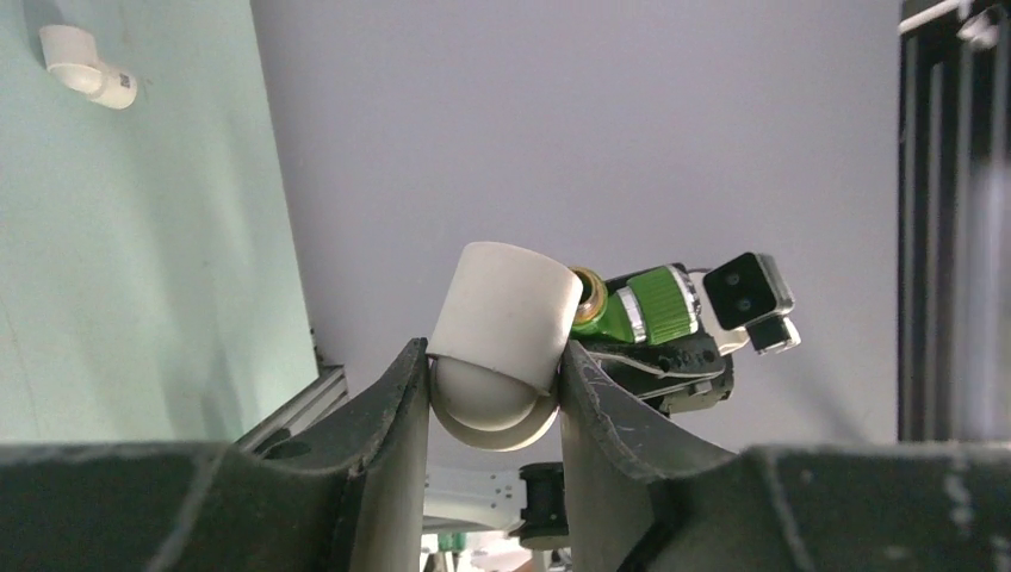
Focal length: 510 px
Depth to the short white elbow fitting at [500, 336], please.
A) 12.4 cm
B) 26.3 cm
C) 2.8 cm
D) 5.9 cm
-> A)
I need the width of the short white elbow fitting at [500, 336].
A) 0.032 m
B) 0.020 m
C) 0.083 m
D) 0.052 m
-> A)
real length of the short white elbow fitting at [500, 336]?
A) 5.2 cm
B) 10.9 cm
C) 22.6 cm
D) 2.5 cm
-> A)
